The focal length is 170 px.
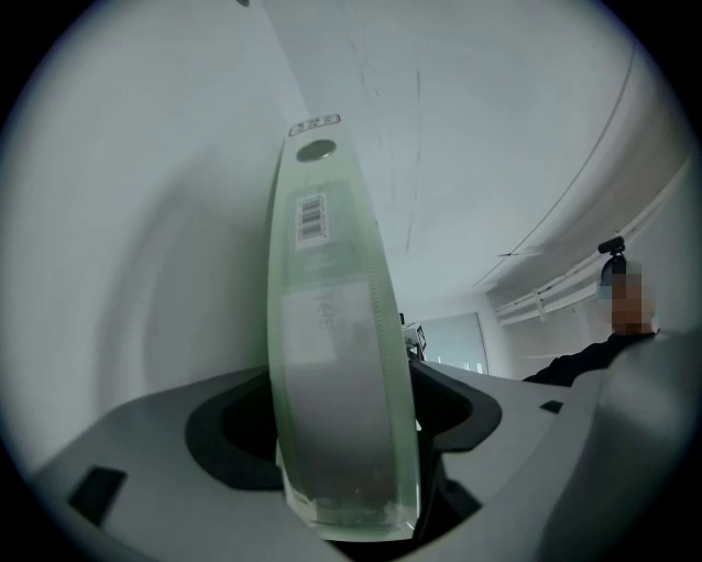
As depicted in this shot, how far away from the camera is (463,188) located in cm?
62.2

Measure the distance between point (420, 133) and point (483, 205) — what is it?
0.561 m

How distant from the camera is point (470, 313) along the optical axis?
2181mm

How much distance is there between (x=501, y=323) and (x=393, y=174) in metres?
2.721

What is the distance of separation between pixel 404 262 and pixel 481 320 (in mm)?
1900

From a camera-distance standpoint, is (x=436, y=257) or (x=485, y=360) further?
(x=485, y=360)

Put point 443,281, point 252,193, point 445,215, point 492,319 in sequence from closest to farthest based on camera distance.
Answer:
point 252,193 → point 445,215 → point 443,281 → point 492,319

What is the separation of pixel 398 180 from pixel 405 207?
16.3 cm

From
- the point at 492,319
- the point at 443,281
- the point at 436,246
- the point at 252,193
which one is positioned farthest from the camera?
the point at 492,319

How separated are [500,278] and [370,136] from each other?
2.361 metres

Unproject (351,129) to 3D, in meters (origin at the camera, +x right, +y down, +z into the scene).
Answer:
(0.001, -0.476, 0.412)

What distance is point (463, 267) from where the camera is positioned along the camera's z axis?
1.405 meters

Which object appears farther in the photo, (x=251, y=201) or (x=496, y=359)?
(x=496, y=359)

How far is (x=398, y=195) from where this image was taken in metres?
0.671

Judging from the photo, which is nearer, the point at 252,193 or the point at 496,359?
the point at 252,193

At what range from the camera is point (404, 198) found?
69.1 centimetres

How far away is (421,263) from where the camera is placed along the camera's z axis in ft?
4.186

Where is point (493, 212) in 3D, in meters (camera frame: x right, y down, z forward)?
(0.823, -0.396, 0.746)

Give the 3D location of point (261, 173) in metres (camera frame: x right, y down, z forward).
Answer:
(-0.321, -0.387, 0.492)

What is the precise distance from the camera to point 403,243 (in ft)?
3.358

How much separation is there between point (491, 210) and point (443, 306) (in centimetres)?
188.4

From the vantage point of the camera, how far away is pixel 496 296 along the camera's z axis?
216.0 cm

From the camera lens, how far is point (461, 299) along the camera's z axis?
229.1 cm
